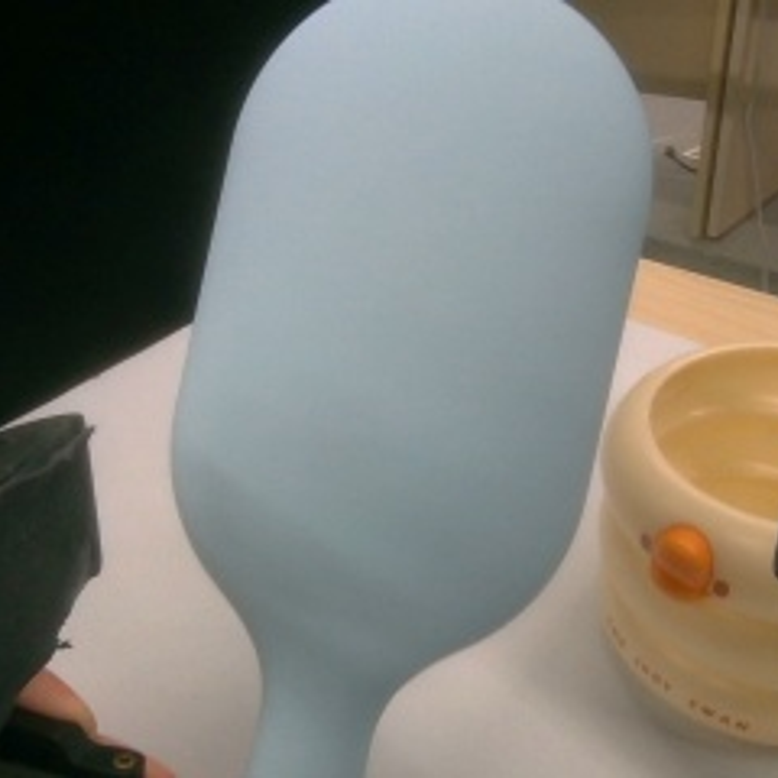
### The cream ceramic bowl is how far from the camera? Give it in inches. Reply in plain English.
Somewhere near 8.0 in.

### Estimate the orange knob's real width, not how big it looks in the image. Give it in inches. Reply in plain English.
It's about 0.6 in across.

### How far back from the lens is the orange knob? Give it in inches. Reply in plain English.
7.3 in, roughly.

